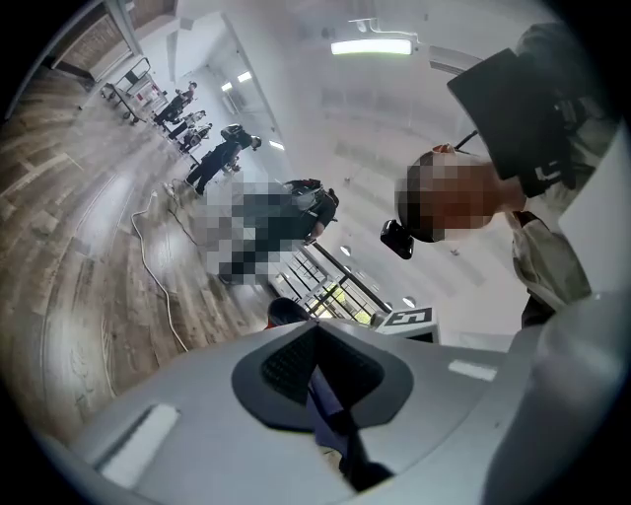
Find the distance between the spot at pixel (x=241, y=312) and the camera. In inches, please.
42.8 in
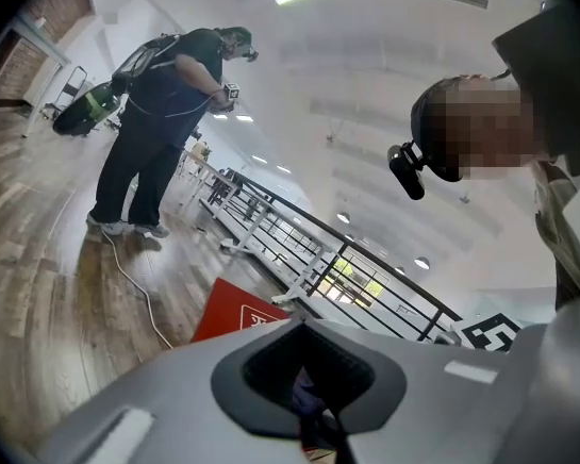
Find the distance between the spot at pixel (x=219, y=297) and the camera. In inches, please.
7.2 in
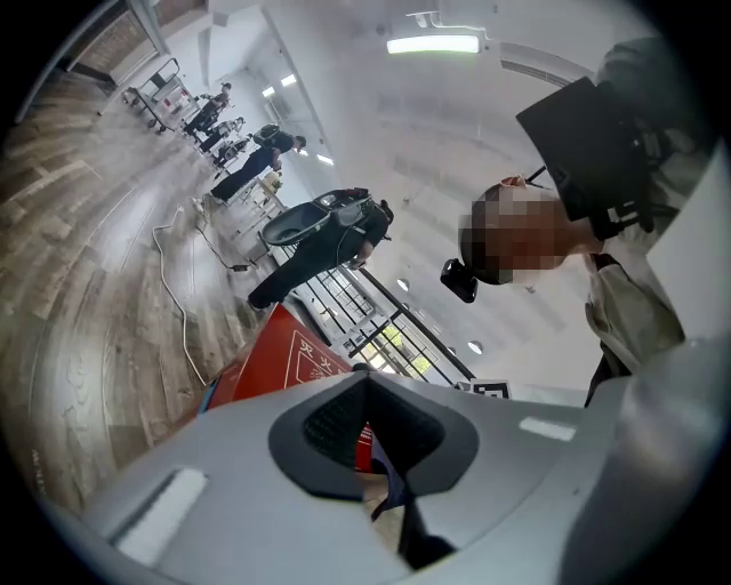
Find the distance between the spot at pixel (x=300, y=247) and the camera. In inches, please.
48.8 in
